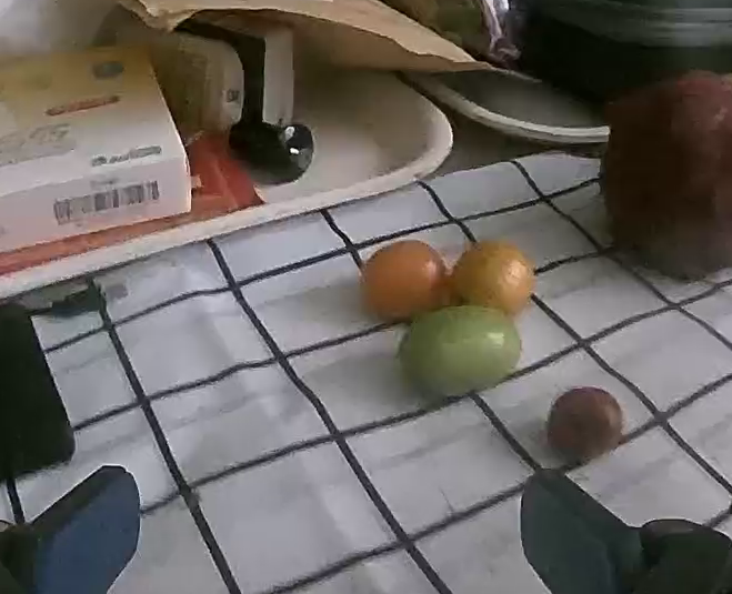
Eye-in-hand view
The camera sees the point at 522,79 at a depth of 0.394 meters.
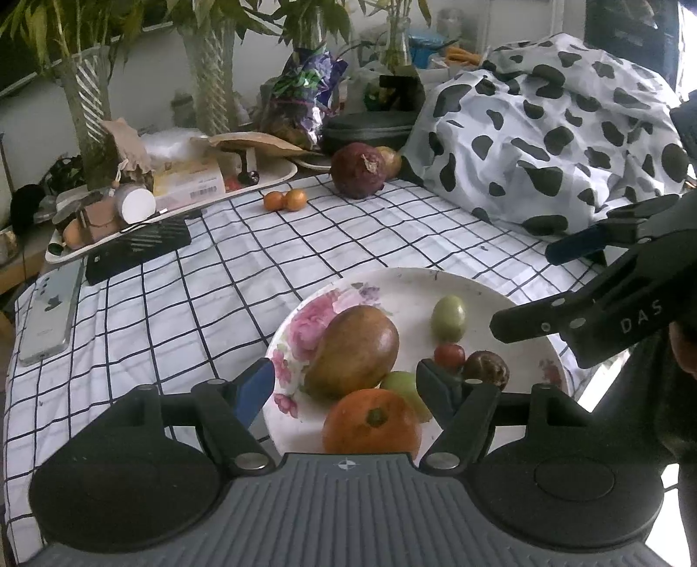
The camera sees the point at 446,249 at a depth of 0.339 meters.
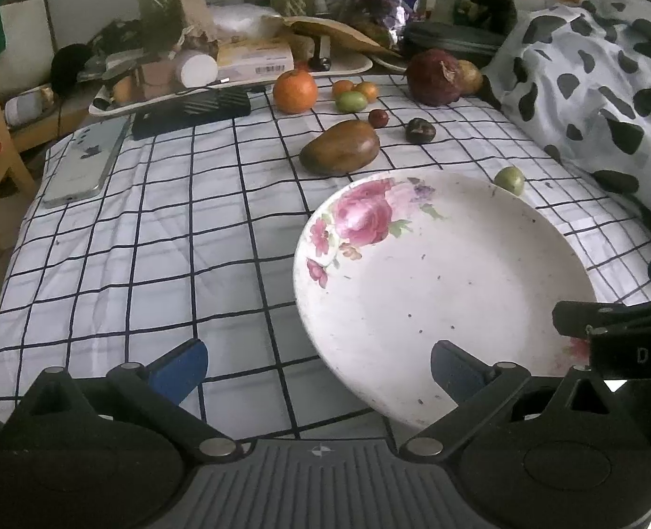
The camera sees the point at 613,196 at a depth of 0.308 meters.
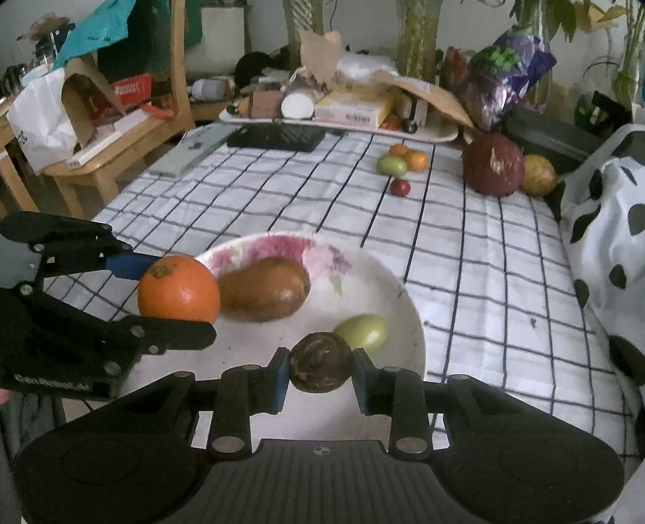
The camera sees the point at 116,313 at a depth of 0.242 meters.
